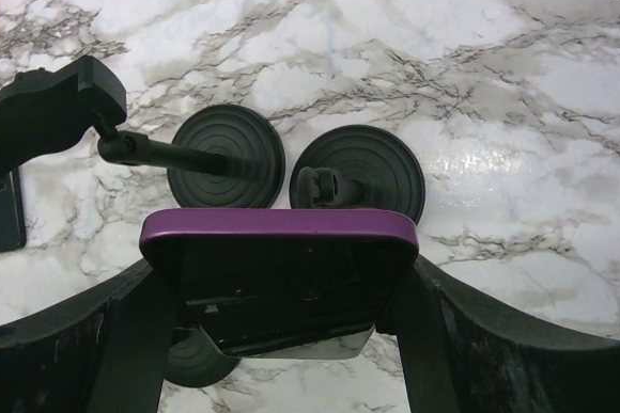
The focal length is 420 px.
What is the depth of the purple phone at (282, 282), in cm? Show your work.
Real size ≈ 6.6 cm
Edges: (171, 282), (397, 284)
Size in the image = √((397 - 171)² + (284 - 282)²) = 226 px
Depth = focal length × real size / size in the image = 420 × 6.6 / 226 = 12.3 cm
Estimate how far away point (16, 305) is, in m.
0.451
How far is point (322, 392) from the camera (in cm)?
36.1
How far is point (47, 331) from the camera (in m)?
0.075
